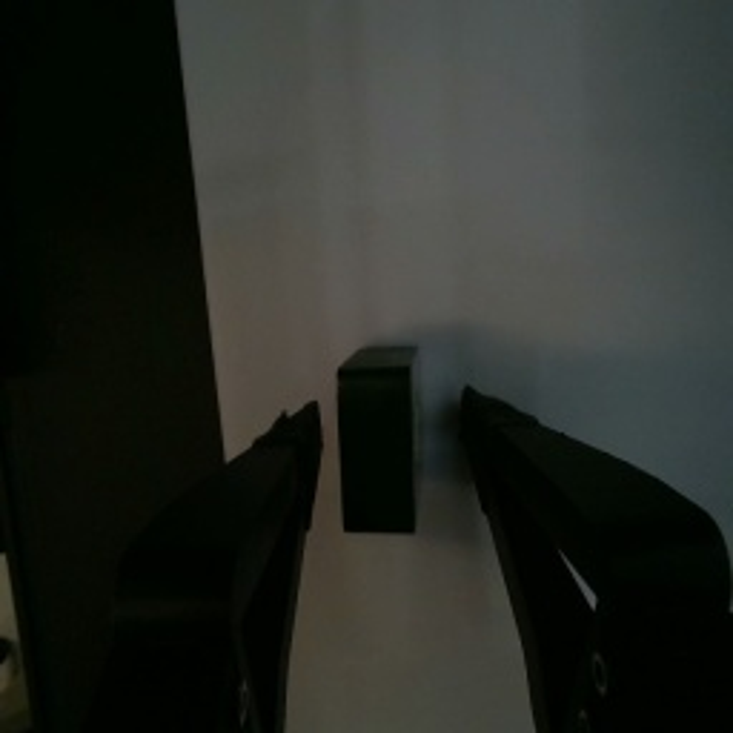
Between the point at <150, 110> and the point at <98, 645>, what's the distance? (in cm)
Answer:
16.5
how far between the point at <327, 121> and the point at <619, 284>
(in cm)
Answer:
10.4
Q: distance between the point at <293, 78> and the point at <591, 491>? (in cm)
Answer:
13.2
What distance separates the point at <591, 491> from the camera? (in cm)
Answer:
8.3
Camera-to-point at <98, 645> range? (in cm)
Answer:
18.9
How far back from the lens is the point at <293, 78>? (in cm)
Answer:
15.1
